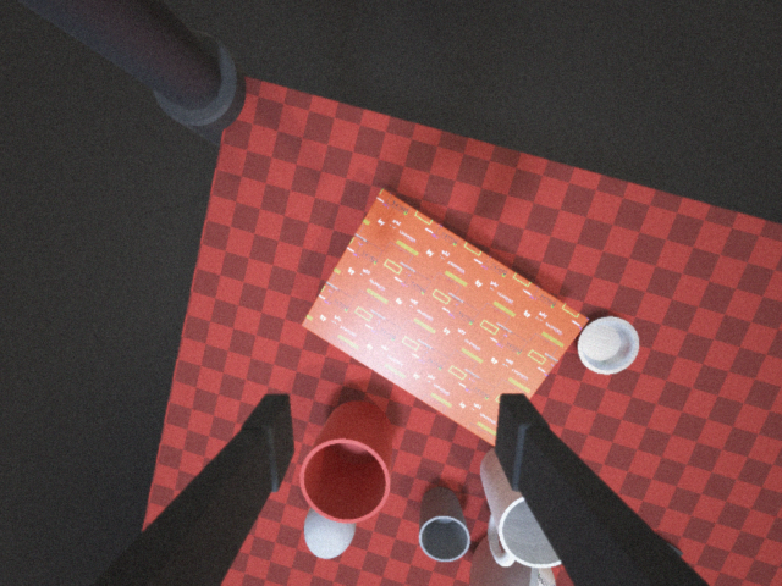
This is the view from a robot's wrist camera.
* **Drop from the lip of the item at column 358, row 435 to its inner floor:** 7.1 cm
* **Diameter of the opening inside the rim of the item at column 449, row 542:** 4.8 cm
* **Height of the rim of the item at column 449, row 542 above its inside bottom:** 3.8 cm
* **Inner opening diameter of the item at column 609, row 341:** 5.3 cm
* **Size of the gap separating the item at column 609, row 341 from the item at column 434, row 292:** 2.6 cm
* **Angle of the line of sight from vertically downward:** 7°
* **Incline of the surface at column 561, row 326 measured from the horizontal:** 0°
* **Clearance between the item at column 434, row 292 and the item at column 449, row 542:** 9.4 cm
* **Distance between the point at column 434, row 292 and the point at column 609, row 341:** 20.5 cm
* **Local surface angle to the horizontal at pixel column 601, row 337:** 0°
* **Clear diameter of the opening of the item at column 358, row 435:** 7.6 cm
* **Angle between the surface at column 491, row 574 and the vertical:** 0°
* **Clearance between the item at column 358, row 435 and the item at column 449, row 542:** 6.3 cm
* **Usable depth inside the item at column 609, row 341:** 1.1 cm
